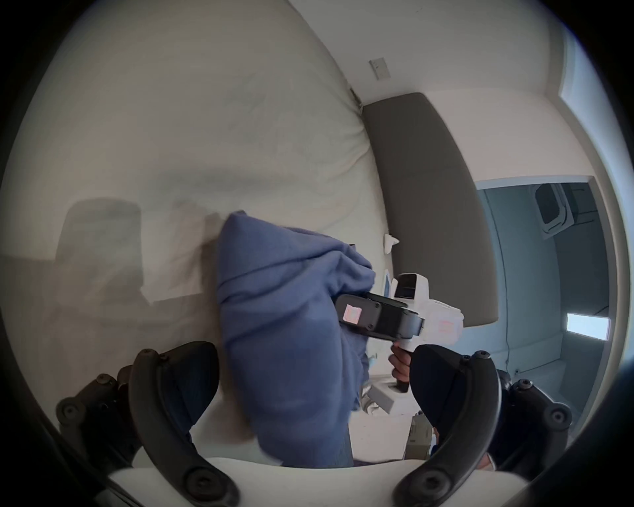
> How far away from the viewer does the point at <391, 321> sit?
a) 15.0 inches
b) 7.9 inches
b)
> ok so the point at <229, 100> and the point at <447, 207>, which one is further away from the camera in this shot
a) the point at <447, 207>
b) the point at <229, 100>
a)
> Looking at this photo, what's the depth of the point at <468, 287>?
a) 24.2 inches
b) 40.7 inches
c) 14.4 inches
a)
